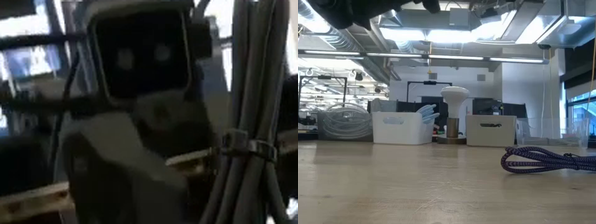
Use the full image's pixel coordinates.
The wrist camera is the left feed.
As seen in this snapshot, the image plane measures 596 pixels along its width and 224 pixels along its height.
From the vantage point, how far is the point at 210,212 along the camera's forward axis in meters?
0.117

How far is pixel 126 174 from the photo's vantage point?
0.166 m

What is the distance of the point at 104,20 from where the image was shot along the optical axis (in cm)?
21.6

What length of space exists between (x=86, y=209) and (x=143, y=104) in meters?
0.063

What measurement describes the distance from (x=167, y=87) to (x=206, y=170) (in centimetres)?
4.9

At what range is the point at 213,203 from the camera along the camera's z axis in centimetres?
11.8

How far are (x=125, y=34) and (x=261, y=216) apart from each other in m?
0.128

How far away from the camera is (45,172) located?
0.678 feet

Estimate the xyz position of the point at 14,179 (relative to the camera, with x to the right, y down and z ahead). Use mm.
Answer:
(-58, 30, 202)

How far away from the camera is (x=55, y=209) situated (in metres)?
0.201

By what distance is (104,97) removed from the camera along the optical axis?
0.220 m

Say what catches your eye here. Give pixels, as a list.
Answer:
- thin band [242, 144]

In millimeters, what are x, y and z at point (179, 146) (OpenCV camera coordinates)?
(15, 16, 211)

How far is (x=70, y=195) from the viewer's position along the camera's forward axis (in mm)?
188
